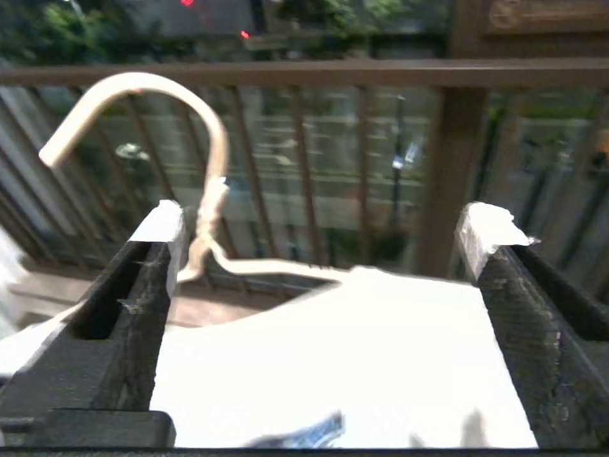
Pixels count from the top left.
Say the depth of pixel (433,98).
It's 28.4 in away.

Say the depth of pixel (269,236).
It's 44.9 in away.

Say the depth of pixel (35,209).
It's 54.9 in away.

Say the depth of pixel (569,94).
It's 25.6 in away.

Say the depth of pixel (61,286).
It's 63.7 in away.

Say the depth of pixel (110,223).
It's 52.6 in away.

